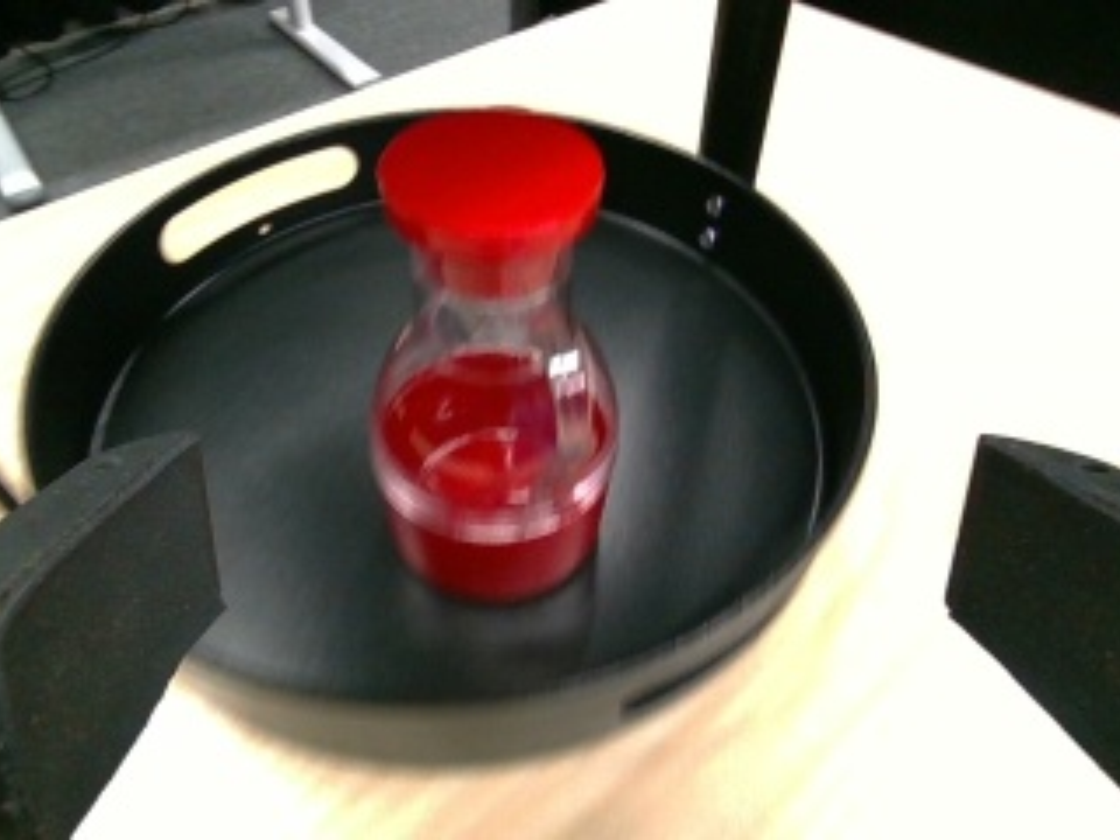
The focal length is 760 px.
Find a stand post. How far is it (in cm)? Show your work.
Location: (740, 82)
Endpoints: (709, 82), (771, 93)
Size in pixels = √((771 - 709)² + (93 - 82)²) = 63 px
True size ≈ 2.1 cm
Depth = focal length · true size / size in pixels = 760 · 2.1 / 63 = 25.3 cm
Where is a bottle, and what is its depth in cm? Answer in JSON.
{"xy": [498, 358], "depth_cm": 16.2}
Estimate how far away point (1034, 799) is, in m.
0.179
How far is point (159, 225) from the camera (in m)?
0.279
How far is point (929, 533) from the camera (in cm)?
22.7
